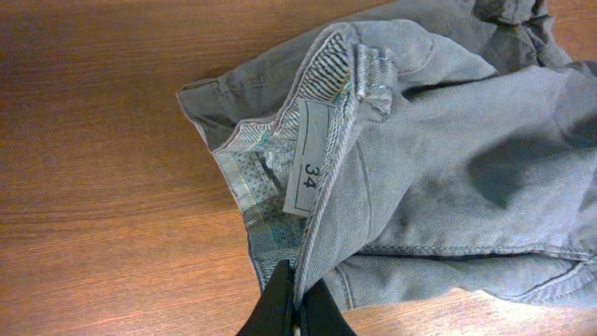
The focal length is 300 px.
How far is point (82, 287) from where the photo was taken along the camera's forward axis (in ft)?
1.069

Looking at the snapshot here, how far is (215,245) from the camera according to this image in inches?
13.69

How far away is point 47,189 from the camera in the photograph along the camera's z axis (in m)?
0.337

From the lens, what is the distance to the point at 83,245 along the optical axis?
33.2cm

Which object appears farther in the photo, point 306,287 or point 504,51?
point 504,51

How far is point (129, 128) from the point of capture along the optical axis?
0.358 meters

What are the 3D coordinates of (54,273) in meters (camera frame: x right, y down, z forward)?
(-0.266, 0.113, 0.325)

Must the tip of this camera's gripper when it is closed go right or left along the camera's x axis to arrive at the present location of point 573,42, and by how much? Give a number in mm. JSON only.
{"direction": "right", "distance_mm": 410}

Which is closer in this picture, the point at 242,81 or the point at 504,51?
the point at 242,81

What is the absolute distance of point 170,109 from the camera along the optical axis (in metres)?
0.366

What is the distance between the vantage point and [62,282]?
324 millimetres

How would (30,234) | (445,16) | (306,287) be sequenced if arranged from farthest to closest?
(445,16)
(30,234)
(306,287)

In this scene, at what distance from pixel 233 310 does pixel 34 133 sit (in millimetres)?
306

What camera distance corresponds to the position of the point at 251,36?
39.3cm

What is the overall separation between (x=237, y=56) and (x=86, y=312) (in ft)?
1.114

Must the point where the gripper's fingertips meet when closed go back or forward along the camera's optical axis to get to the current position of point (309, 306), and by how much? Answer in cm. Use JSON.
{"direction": "back", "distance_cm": 3.0}

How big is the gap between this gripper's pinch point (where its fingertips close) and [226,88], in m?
0.292

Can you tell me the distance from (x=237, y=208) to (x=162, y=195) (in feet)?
0.287

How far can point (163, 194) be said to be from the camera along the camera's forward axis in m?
0.350

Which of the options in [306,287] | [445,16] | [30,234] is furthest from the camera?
[445,16]

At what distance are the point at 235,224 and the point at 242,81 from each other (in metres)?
0.165

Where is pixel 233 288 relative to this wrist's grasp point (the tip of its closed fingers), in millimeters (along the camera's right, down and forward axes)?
(-74, 103, 247)

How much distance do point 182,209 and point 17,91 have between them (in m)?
0.237

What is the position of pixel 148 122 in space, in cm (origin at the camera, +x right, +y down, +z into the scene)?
(-18.0, -5.5, 36.1)

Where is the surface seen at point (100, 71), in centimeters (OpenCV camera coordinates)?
(-24.2, -11.8, 36.4)

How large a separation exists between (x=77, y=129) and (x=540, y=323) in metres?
0.611

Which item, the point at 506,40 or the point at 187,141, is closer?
the point at 187,141
